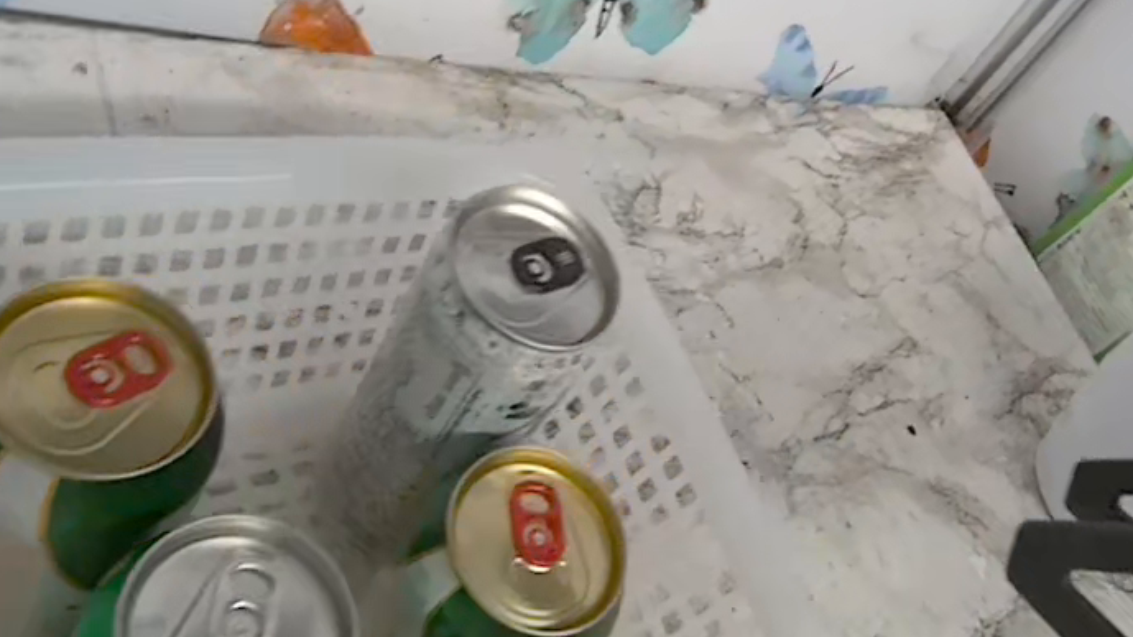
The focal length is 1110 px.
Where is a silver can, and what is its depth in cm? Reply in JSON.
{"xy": [512, 302], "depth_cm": 31.0}
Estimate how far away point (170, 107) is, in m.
0.475
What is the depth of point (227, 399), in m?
0.394
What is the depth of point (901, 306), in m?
0.672
